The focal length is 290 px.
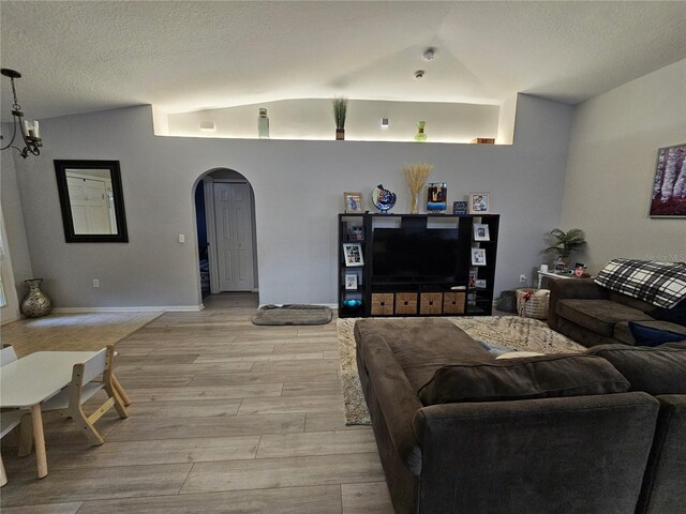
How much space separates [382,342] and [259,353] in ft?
5.32

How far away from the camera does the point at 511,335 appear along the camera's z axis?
331 cm

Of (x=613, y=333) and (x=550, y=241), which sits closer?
(x=613, y=333)

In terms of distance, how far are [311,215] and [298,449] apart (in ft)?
9.87

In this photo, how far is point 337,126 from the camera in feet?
13.4

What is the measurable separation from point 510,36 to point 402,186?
193 cm

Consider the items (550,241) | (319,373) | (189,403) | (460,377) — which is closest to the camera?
(460,377)

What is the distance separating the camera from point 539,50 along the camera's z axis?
3.04 meters

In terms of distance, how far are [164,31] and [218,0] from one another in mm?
607

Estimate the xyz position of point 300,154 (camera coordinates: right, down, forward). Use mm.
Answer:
(-597, -1443, 4035)

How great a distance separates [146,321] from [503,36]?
533cm

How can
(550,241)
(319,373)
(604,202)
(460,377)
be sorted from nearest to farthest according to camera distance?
(460,377)
(319,373)
(604,202)
(550,241)

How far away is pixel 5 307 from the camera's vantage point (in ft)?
12.1

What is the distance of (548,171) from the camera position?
4219 mm

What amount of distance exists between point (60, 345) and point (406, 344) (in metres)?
3.66

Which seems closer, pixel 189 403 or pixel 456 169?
pixel 189 403

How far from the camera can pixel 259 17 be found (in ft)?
7.62

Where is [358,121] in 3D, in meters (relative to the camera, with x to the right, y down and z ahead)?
(0.23, -1.99, 4.21)

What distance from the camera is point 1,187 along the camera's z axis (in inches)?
143

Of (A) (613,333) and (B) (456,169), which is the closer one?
(A) (613,333)

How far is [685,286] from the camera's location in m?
2.49

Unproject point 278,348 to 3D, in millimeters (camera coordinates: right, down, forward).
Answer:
(-688, 972, 3037)

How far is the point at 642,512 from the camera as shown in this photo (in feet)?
3.66
